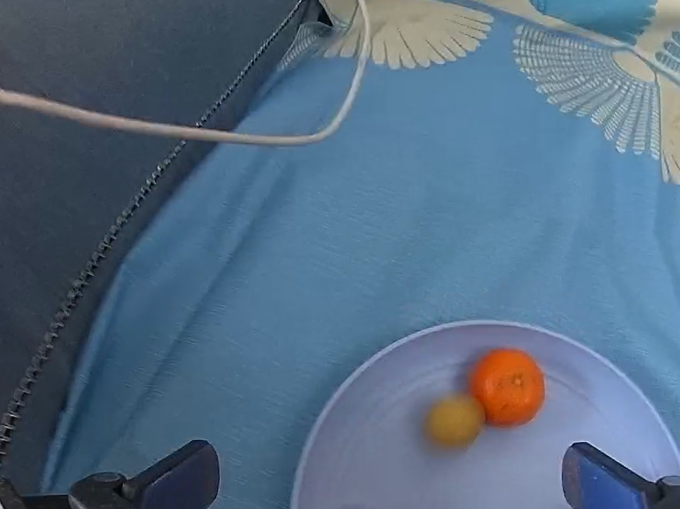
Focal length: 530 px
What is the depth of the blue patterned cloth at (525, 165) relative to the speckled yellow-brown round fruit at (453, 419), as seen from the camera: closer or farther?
farther
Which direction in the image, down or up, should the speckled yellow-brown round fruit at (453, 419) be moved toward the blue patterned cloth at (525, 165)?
up
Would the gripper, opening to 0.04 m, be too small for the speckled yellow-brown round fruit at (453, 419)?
no
